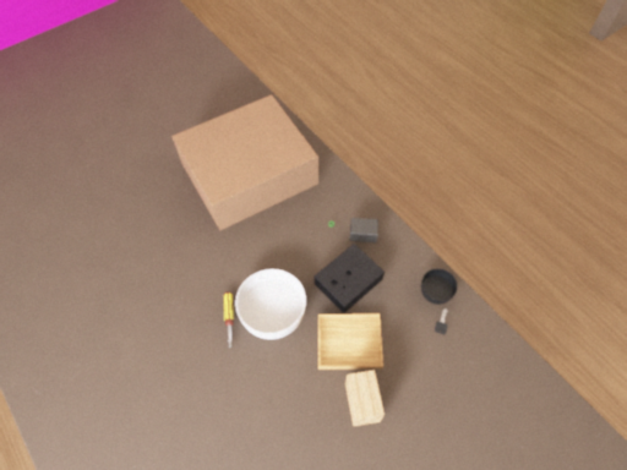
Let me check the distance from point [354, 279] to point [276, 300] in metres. 0.14 metres
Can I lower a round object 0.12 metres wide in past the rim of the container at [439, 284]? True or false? false
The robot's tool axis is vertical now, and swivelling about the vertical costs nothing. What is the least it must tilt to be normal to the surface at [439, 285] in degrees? 0°
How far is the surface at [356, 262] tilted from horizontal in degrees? 0°
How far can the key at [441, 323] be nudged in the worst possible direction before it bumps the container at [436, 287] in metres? 0.01 metres
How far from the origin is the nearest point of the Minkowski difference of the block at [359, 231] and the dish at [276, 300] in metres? 0.13 metres
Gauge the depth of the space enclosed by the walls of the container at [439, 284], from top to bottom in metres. 0.02 metres
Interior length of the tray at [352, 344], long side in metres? 0.10 metres
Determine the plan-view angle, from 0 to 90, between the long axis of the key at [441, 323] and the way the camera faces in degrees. 21°
